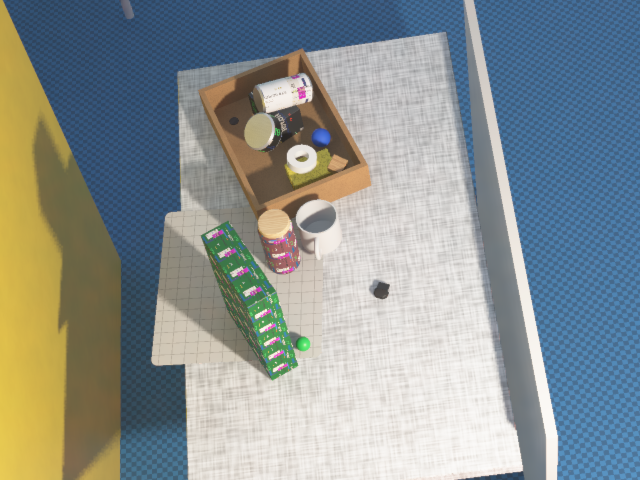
**i need the depth for the cube at (x=337, y=164)
Options: 52 cm | 304 cm | 169 cm | 94 cm**
304 cm

**How far from the mug at (x=319, y=227) is the ball at (x=320, y=137)?
Options: 12 cm | 6 cm | 4 cm | 22 cm**
22 cm

**The box at (x=250, y=300) or the ball at (x=320, y=137), which one's closer?
Options: the box | the ball**
the box

**Let me know the depth of the mug at (x=319, y=227).
Options: 304 cm | 142 cm | 207 cm**
304 cm

